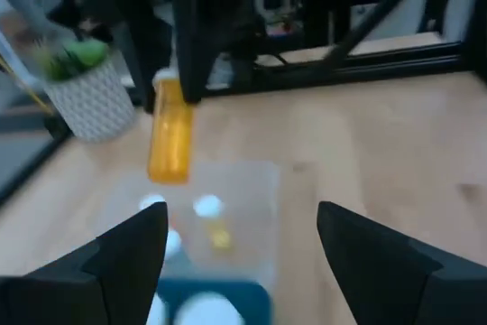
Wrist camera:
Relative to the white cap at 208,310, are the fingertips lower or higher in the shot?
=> higher
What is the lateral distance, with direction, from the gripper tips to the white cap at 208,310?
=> 1.7 centimeters left
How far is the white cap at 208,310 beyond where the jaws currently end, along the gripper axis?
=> 5.7 centimeters
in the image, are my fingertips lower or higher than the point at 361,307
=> higher
